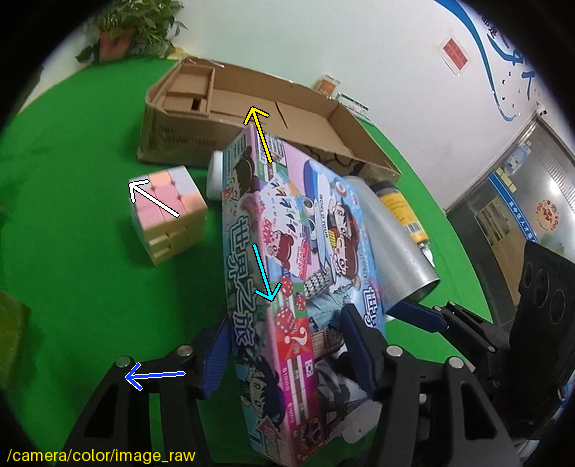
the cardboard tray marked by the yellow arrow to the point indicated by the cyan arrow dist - 464 millimetres.
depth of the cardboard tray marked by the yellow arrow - 410 millimetres.
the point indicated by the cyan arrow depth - 87 millimetres.
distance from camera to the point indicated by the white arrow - 137 millimetres.
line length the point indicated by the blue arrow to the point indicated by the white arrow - 146 millimetres.
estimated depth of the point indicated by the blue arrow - 50 millimetres.
